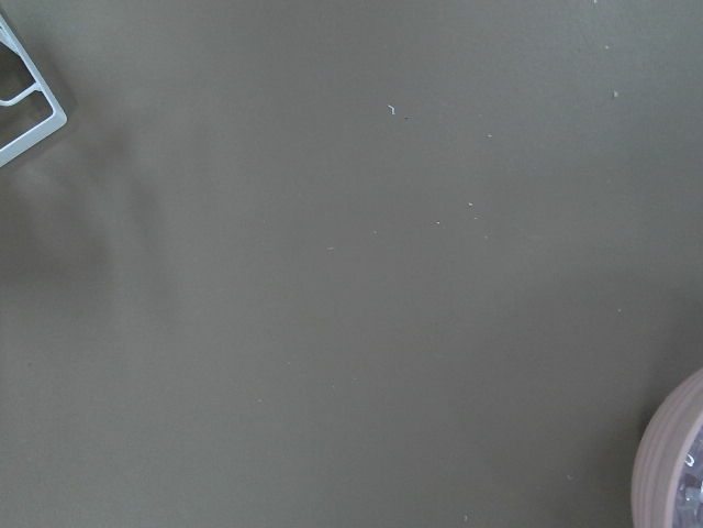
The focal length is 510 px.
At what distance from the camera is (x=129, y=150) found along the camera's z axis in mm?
362

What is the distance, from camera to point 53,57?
37.0 centimetres

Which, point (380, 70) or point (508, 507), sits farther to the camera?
point (380, 70)

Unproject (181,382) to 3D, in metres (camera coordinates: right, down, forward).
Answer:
(-0.115, 0.078, 0.344)

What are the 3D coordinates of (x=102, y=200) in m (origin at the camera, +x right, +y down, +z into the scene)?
(-0.175, -0.047, 0.358)

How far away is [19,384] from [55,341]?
3.7 cm

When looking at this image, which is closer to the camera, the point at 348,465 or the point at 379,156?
the point at 348,465

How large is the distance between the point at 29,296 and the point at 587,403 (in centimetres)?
38.6

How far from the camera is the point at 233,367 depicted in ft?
1.132

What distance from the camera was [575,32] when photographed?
1.206ft

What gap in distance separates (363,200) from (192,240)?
0.121m

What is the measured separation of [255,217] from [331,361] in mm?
112

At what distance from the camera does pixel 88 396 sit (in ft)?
1.129

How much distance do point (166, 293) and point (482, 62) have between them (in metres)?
0.276

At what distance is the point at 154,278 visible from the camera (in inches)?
13.86

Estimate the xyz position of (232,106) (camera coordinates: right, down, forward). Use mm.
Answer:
(-85, -115, 365)

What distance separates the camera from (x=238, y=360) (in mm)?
346

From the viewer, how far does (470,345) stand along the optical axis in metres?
0.345

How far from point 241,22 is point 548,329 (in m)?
0.307

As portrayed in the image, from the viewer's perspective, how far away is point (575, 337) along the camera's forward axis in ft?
1.131
